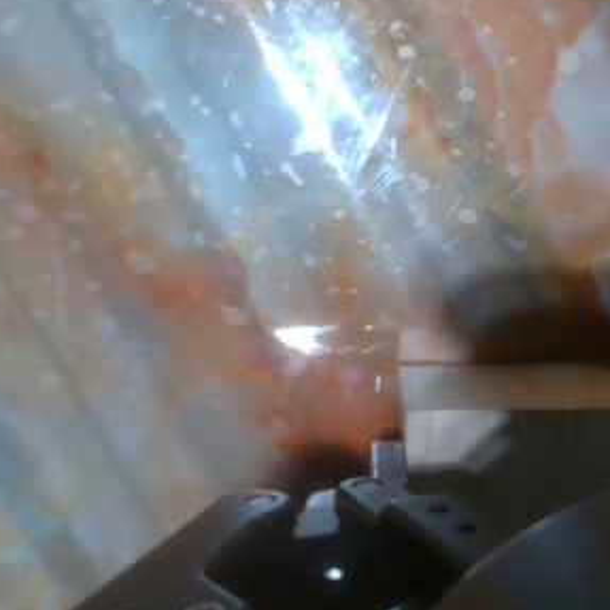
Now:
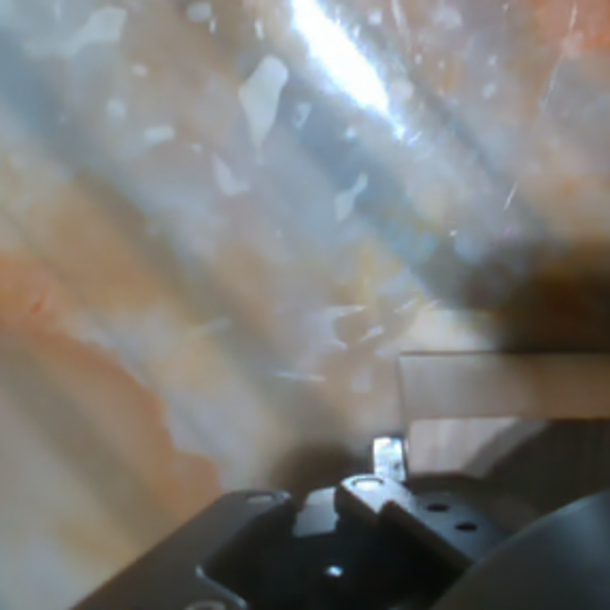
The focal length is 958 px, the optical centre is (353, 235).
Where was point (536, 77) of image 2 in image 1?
[171, 394]
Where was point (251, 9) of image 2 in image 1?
out of view
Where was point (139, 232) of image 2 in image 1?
out of view
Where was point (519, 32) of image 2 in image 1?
[163, 352]
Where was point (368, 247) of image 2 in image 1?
out of view
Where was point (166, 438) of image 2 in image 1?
out of view
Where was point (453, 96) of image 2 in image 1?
[96, 396]
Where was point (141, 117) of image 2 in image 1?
out of view
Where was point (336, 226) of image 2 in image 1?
out of view
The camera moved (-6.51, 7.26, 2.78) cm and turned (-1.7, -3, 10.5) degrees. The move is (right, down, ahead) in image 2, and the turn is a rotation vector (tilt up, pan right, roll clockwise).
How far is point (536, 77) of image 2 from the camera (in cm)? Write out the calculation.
Same point in image 1: (171, 394)
Lens distortion: small
Corrected for the turn = (171, 394) rotated by (1.7, 3, -10.5) degrees = (252, 389)
Parallax in y = 389 - 77 = 312 px
Pixels from centre = 389 - 235 = 154 px
Depth = (focal length × move down - pixels from centre × move ahead) / parallax = (958 × 7.26 - 154 × 2.78) / 312 = (6955.08 - 428.12) / 312 = 6526.96 / 312 = 20.9 cm
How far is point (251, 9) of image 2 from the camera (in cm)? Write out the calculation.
Same point in image 1: out of view, so can't triangulate
Estimated depth ≈ 21.3 cm
